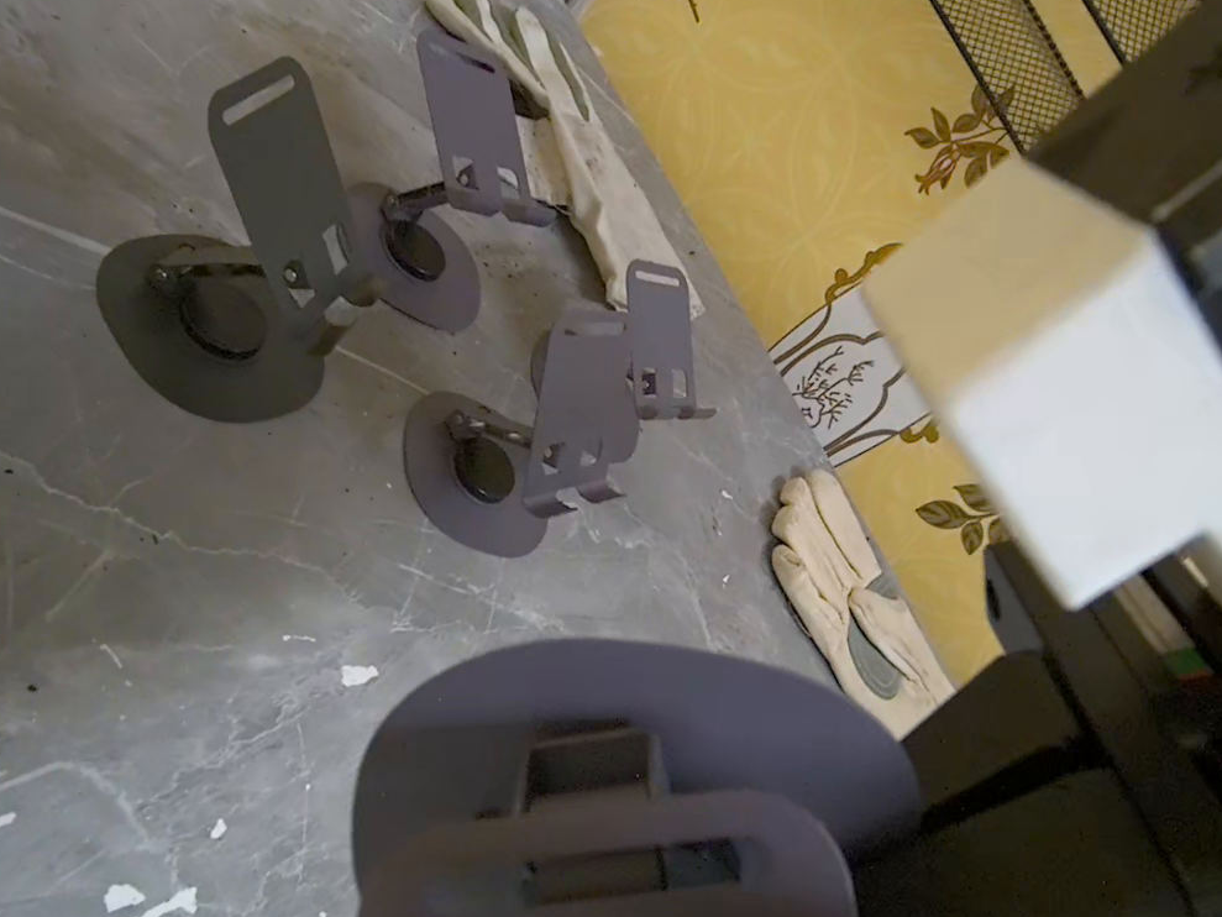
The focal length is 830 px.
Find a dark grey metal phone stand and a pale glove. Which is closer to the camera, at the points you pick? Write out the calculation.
Dark grey metal phone stand: pixel (219, 314), depth: about 33.6 cm
Pale glove: pixel (837, 582), depth: about 60.4 cm
Compare the depths: 33.6 < 60.4
Closer to the camera: dark grey metal phone stand
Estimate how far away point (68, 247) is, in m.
0.309
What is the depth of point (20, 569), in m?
0.254
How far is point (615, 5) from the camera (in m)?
0.747
